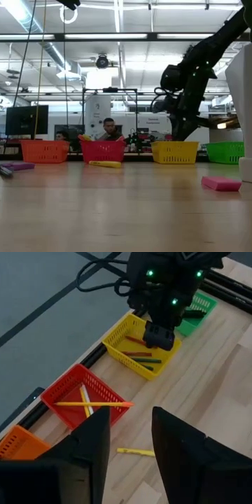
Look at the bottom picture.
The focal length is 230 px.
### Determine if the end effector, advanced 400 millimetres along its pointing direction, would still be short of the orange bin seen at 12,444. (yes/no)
No

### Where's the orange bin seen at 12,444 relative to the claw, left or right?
Left

